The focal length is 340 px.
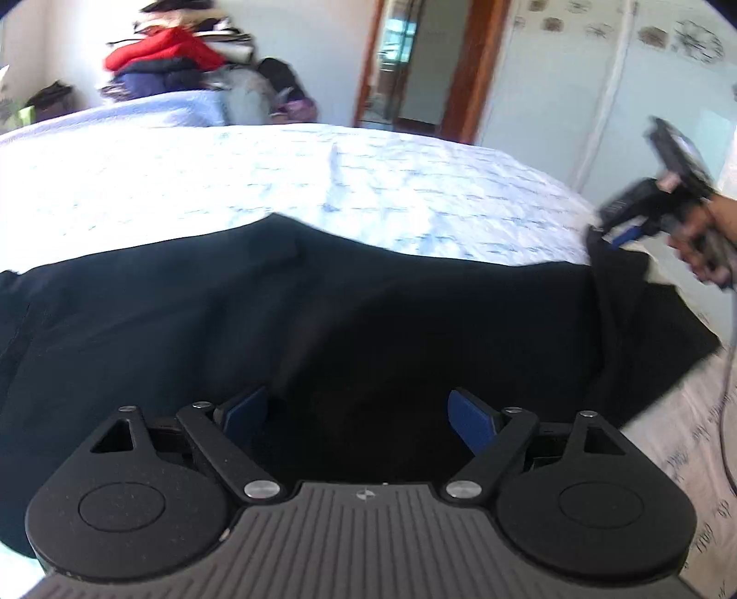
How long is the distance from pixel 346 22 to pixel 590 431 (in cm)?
277.4

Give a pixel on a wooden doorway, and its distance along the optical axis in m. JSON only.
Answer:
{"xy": [414, 69], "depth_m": 3.357}

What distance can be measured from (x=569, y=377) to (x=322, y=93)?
2638 mm

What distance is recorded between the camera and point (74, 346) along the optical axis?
144 millimetres

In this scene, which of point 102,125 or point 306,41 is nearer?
point 102,125

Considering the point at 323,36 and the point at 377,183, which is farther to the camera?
the point at 323,36

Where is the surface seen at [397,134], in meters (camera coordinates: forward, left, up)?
(0.658, -0.072, 0.362)

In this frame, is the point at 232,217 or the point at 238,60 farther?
the point at 238,60

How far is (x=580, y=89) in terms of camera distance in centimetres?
83.6

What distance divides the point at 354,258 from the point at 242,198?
15.8cm

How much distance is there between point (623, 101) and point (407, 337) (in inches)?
43.31

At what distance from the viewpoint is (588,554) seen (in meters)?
0.036

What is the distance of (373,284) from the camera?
8.88 inches

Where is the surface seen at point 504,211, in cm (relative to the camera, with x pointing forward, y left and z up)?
(41.8, -18.8, 12.6)

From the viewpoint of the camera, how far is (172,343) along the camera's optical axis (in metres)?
0.164

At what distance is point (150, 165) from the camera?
37.7 centimetres

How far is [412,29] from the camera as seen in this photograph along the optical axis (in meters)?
3.053

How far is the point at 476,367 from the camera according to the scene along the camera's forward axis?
18.8cm

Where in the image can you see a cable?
(722, 416)
